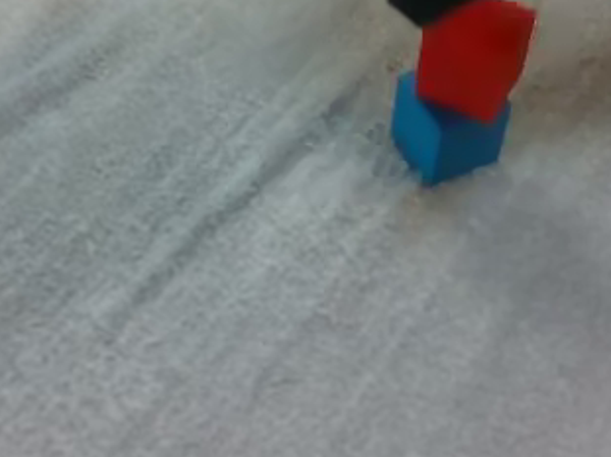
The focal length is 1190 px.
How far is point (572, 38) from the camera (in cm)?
66.8
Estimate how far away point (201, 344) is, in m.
0.515
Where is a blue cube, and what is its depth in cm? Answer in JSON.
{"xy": [446, 142], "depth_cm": 56.4}
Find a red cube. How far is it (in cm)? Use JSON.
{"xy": [476, 55], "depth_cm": 53.2}
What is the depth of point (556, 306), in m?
0.543
